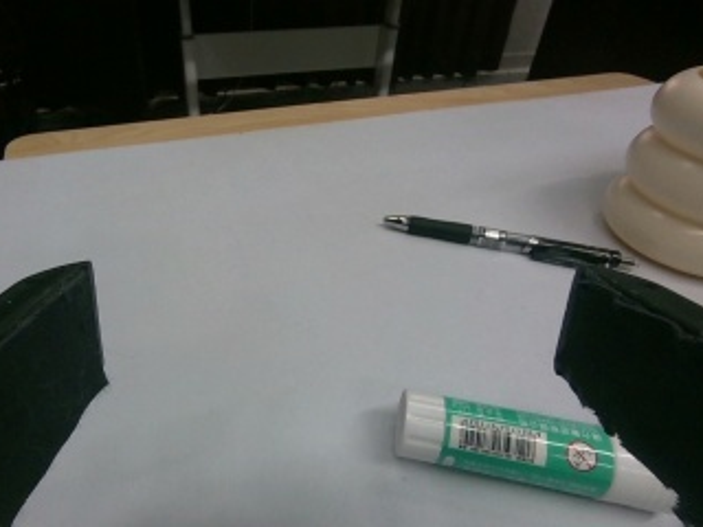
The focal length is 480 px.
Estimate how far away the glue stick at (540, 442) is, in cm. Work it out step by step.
Physical size: about 2.5 cm
Edges: (531, 484), (546, 415)
Size in the image = sqrt((546 - 531)^2 + (484 - 415)^2) = 71 px
Depth = focal length * physical size / size in the image = 480 * 2.5 / 71 = 16.9 cm
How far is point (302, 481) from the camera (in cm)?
17.7
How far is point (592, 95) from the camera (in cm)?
53.2
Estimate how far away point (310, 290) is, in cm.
26.1
